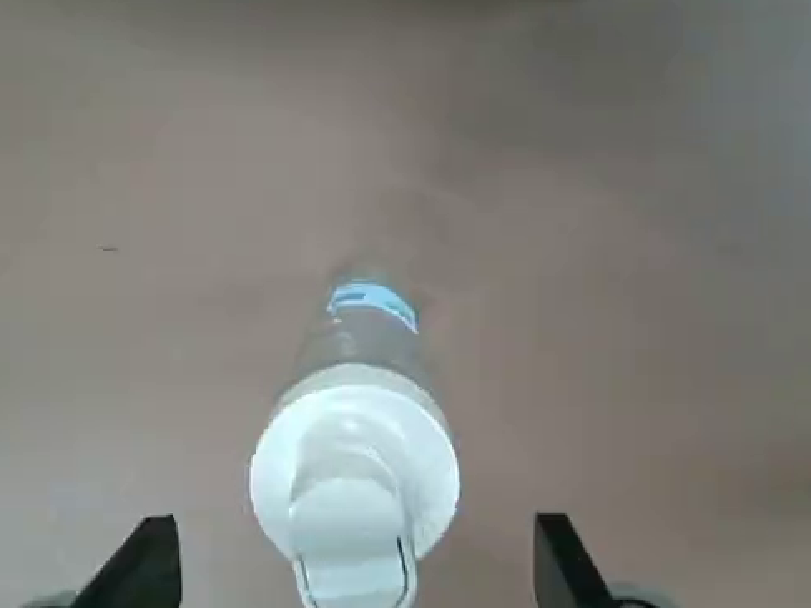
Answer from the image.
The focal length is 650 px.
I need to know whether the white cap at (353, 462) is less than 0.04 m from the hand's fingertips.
yes

